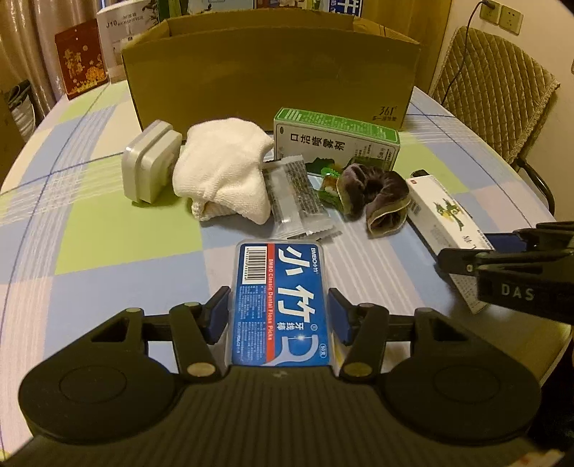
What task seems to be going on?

The gripper seems to be picking up or placing a small blue and white box on the table.

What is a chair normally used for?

A chair is normally used for sitting on.

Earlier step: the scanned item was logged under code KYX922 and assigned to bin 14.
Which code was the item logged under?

The item was logged under code KYX922.

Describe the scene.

A black gripper reaches over a table with a blue, green and white checked cloth, with a blue and white box between its fingers. Beyond it are a crumpled white cloth, small boxes, a clear plastic packet and a dark scrunched item. A large brown box stands at the back, and a woven chair is on the right.

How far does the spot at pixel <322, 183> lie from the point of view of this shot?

23.3 cm

